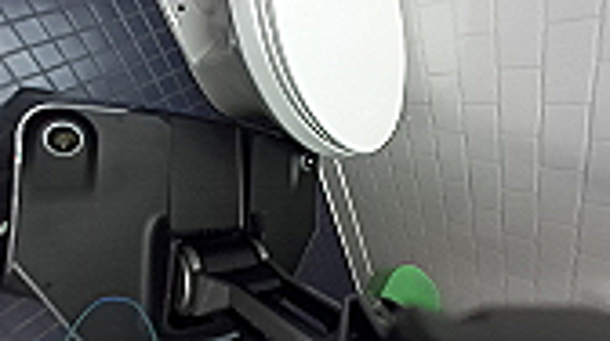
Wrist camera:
Comparing pixel (433, 110) and pixel (78, 302), the smaller distance from the camera belongs to pixel (78, 302).
Comparing pixel (52, 143) and pixel (553, 150), the smaller distance from the camera belongs to pixel (52, 143).
The segment joining pixel (78, 302) and pixel (564, 168) has a length of 37.7 in.
In camera coordinates, pixel (564, 168) has a depth of 26.5 in.
Looking through the camera, pixel (557, 67) is about 23.3 in away.
Measured from the camera, pixel (176, 121) is 27.3 in away.
